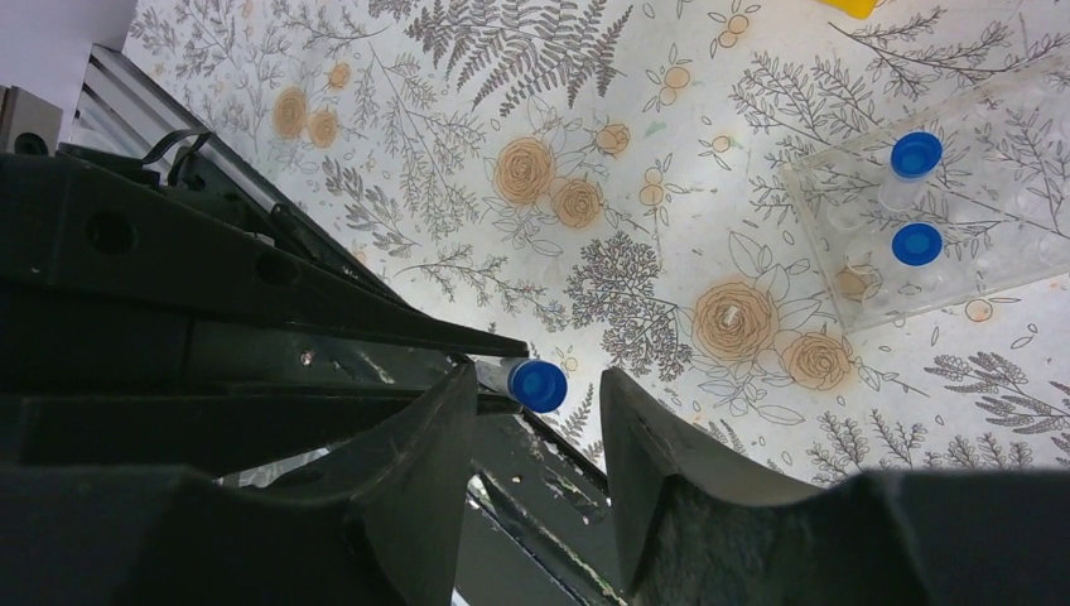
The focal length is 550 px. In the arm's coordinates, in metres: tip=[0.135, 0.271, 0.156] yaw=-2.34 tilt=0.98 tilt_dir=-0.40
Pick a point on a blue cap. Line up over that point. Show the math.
Blue cap: pixel (536, 378)
Where the gripper would land: (537, 376)
Error right in the image ≈ 0.006 m
Error up in the image ≈ 0.001 m
Image right, in the arm's axes = (cos(yaw), sin(yaw)) = (cos(-2.34), sin(-2.34)) = (-0.696, -0.718)
Image up, in the arm's axes = (-sin(yaw), cos(yaw)) = (0.718, -0.696)
Move = error right × image right + error up × image up = 0.006 × (-0.696, -0.718) + 0.001 × (0.718, -0.696) = (-0.003, -0.005) m
Goal = tip + move = (0.135, 0.271) + (-0.003, -0.005) = (0.132, 0.266) m
Distance to move = √((-0.003)² + (-0.005)²) = 0.006 m
Lined up before moving (within 0.02 m)? 0.006 < 0.02, so yes
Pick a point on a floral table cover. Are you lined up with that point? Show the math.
Floral table cover: pixel (533, 148)
Where the gripper would land: (537, 376)
Error right in the image ≈ -0.084 m
Error up in the image ≈ 0.115 m
Image right, in the arm's axes = (cos(yaw), sin(yaw)) = (cos(-2.34), sin(-2.34)) = (-0.696, -0.718)
Image up, in the arm's axes = (-sin(yaw), cos(yaw)) = (0.718, -0.696)
Move = error right × image right + error up × image up = -0.084 × (-0.696, -0.718) + 0.115 × (0.718, -0.696) = (0.141, -0.020) m
Goal = tip + move = (0.135, 0.271) + (0.141, -0.020) = (0.276, 0.251) m
Distance to move = √(0.141² + (-0.020)²) = 0.142 m
Lined up (within 0.02 m)? 0.142 ≥ 0.02, so no
